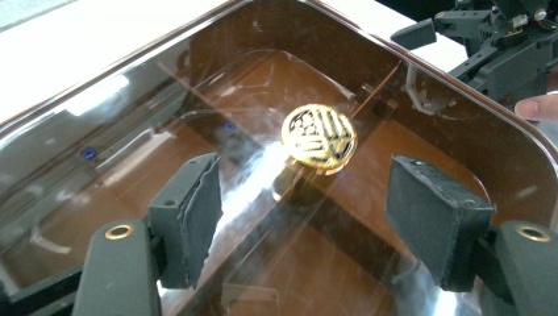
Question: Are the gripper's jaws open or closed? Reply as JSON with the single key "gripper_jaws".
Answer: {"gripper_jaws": "open"}

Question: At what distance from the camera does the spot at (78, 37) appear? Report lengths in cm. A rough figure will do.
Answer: 27 centimeters

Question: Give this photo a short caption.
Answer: Gripper reaching for a gold knob

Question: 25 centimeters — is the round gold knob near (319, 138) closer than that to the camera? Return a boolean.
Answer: true

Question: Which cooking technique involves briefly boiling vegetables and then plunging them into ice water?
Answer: Blanching

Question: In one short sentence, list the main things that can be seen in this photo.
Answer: A shiny brown transparent lid or tray, a round gold knob, dark gripper jaws and part of a person's hand are in view.

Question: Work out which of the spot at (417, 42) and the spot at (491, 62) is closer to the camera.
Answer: the spot at (491, 62)

